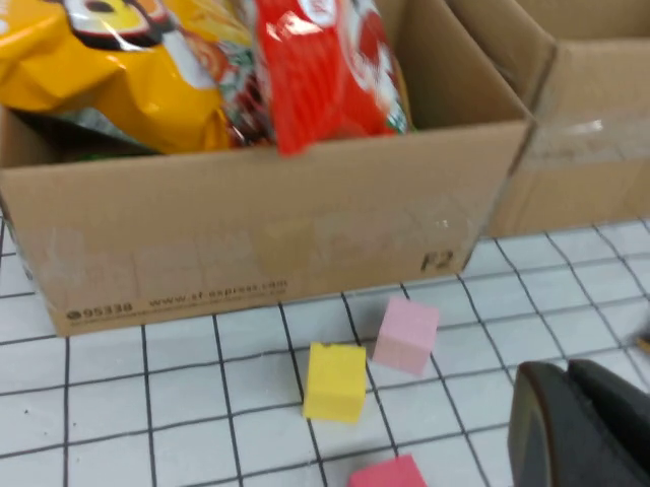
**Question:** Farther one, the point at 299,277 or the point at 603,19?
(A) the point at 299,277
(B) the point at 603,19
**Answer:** (B)

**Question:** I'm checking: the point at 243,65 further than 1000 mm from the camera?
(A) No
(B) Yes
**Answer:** (A)

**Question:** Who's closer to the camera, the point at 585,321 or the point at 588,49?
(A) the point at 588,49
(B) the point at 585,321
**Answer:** (A)

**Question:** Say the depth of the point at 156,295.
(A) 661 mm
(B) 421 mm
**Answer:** (B)

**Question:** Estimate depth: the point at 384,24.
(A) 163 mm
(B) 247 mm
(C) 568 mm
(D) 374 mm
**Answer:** (C)

